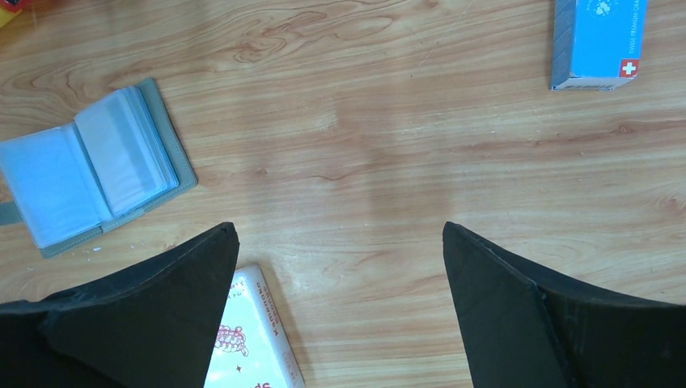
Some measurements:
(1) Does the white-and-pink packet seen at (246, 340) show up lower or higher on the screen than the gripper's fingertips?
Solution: In the frame, the white-and-pink packet seen at (246, 340) appears lower than the gripper's fingertips.
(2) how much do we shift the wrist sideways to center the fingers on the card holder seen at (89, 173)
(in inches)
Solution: Something like 8 inches left.
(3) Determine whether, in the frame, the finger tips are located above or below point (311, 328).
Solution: In the frame, the finger tips are above point (311, 328).
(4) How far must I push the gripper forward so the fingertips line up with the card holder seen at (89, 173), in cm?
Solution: The card holder seen at (89, 173) is 12 centimeters ahead.
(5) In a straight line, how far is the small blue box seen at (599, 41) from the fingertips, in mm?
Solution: 203 millimeters, roughly.
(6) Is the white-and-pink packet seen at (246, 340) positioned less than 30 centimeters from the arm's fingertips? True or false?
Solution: true
